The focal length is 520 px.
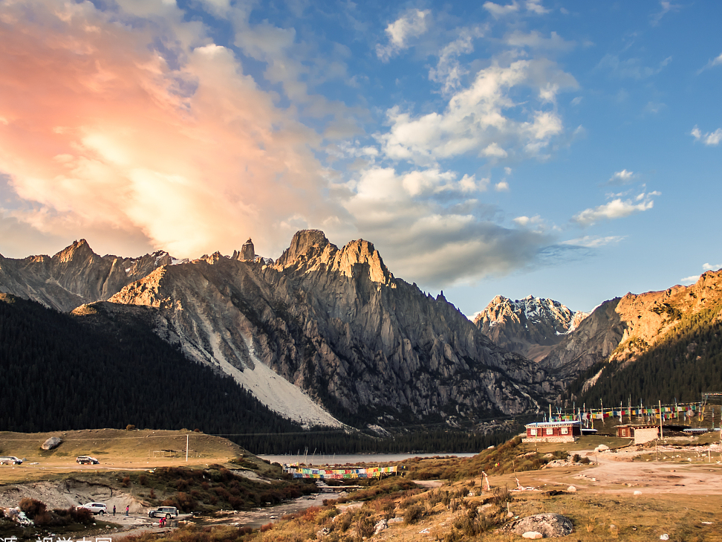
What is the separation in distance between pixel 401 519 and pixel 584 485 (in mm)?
13797

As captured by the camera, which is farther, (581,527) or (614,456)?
(614,456)

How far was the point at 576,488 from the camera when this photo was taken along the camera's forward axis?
3414 cm

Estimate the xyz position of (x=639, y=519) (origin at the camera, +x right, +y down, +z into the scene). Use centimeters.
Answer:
(1233, 1096, 2279)

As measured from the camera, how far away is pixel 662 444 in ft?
238

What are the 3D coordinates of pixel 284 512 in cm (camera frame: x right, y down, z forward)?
(-998, 3143, 6764)

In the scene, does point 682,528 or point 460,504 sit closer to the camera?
point 682,528

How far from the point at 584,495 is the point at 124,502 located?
173 feet

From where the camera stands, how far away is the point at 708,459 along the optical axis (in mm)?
49855

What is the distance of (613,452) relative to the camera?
70.4 meters

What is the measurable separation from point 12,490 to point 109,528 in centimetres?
1092

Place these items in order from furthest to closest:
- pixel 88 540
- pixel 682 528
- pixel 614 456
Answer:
pixel 614 456 > pixel 88 540 > pixel 682 528

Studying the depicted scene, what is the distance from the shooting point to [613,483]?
36902 mm

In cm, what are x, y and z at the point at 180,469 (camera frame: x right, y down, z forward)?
(-2685, 2960, 7778)

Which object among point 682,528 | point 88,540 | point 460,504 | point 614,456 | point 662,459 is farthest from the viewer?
point 614,456

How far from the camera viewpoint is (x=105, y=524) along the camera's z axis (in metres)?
52.8

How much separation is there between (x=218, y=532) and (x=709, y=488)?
38139 millimetres

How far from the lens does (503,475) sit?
59362mm

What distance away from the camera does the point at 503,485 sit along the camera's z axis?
1675 inches

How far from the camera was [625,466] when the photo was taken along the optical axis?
167ft

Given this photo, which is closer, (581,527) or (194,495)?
(581,527)

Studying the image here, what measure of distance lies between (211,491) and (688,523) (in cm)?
6697

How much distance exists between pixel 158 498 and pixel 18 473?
1604cm
